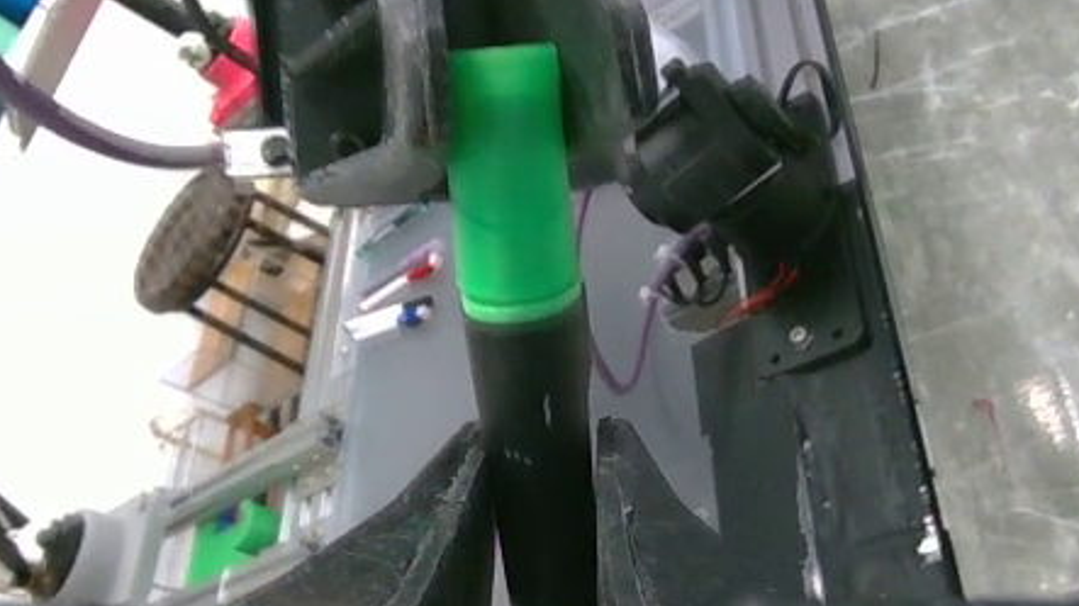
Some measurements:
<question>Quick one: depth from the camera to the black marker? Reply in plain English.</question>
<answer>Roughly 12.7 cm from the viewpoint.</answer>
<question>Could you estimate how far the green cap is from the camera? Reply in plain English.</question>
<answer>10.8 cm.</answer>
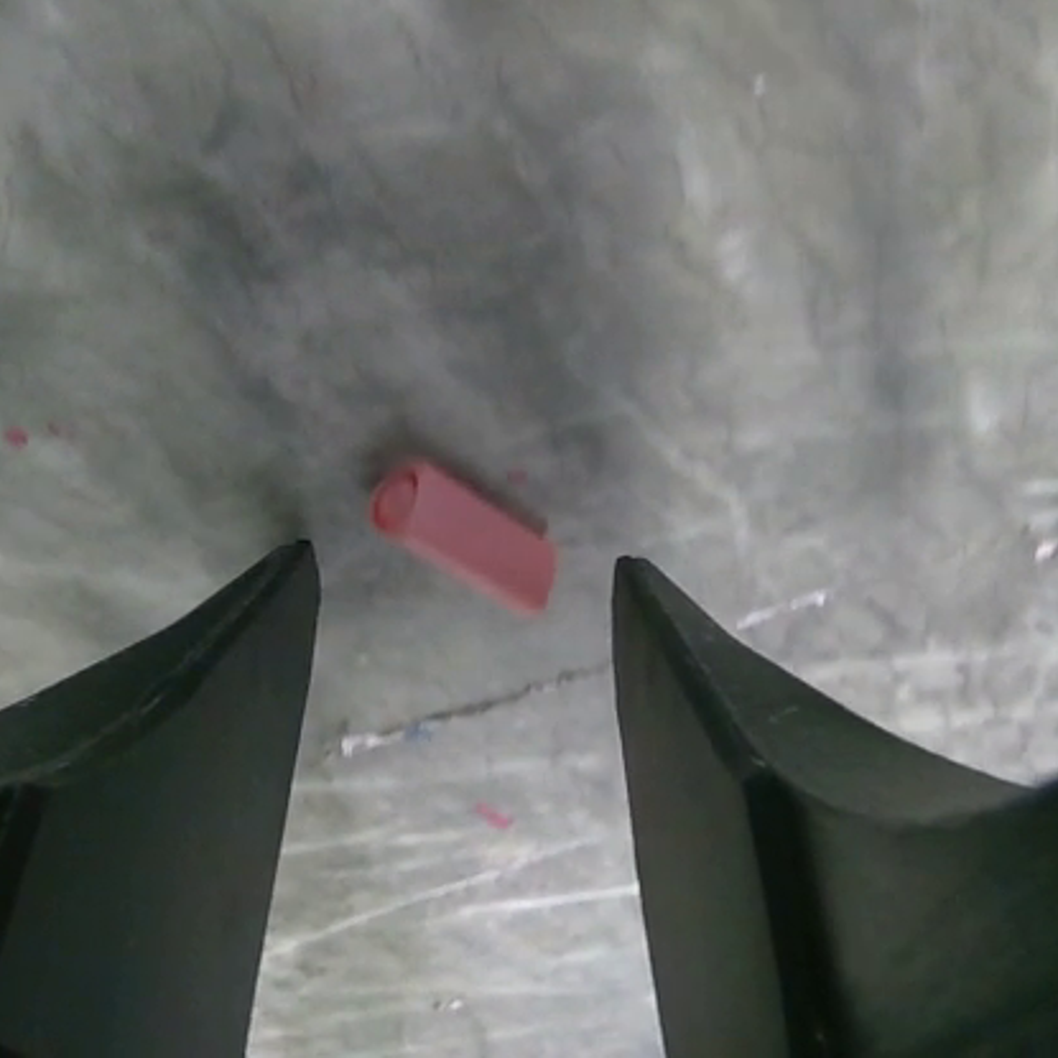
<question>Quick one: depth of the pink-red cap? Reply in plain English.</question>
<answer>Roughly 14.4 cm from the viewpoint.</answer>
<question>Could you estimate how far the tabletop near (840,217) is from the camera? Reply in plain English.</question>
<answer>12.4 cm.</answer>
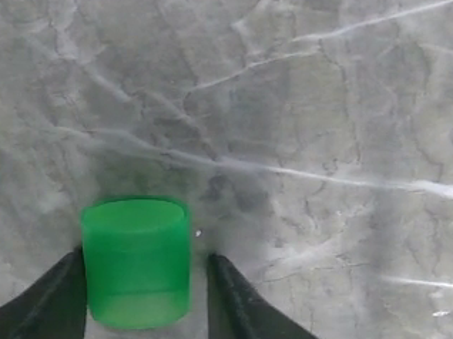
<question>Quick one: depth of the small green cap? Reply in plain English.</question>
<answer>Roughly 13.4 cm from the viewpoint.</answer>
